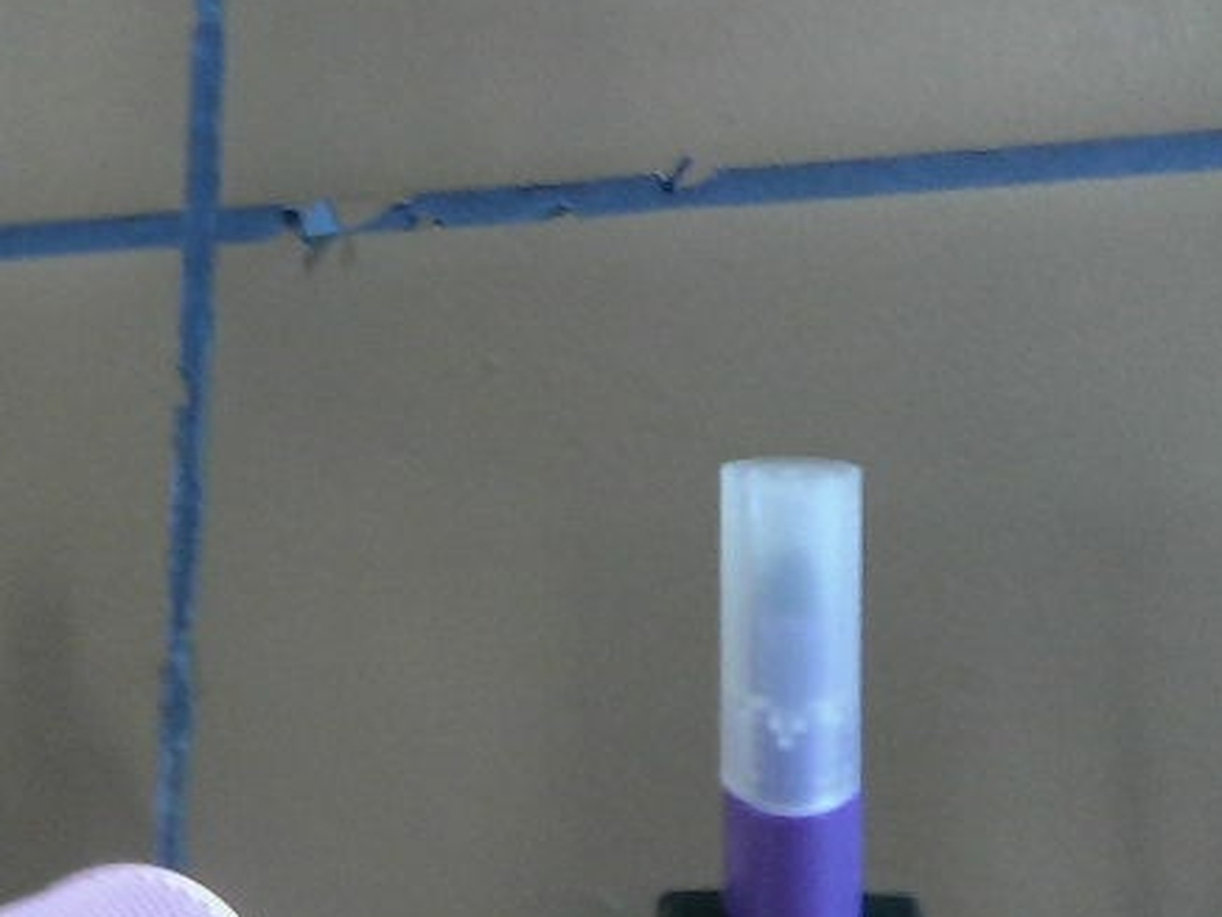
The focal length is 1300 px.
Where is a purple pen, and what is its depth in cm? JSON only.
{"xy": [794, 881], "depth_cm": 13.8}
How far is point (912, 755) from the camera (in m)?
0.29
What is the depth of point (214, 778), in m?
0.32
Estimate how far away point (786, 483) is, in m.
0.14
